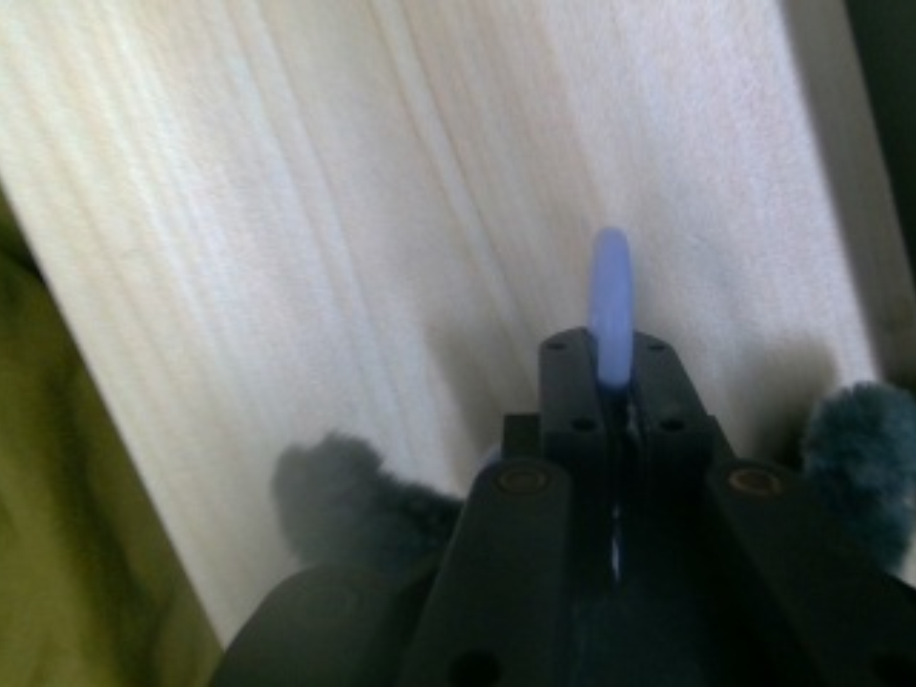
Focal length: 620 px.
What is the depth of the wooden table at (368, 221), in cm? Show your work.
Physical span ≈ 15.3 cm
Edge pixels: (69, 325), (854, 55)
Span in the image = √((854 − 69)² + (325 − 55)²) = 830 px
Depth = focal length × physical span ÷ span in the image = 620 × 15.3 ÷ 830 = 11.4 cm
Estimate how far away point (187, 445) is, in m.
0.13
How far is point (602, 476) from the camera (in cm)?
7.5
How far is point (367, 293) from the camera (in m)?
0.12
